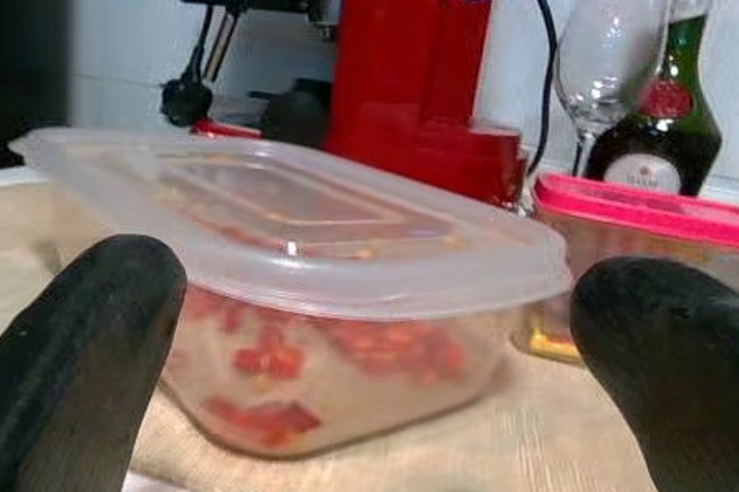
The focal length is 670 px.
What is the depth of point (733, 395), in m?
0.069
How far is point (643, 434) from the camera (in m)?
0.090
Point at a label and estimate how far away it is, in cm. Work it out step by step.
Position in the image: (650, 173)
Endpoints: (611, 164), (679, 179)
Size in the image = √((679 − 611)² + (179 − 164)²) = 70 px
Actual size ≈ 5.0 cm
Depth = focal length × actual size / size in the image = 670 × 5.0 / 70 = 47.9 cm
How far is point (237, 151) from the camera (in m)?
0.307
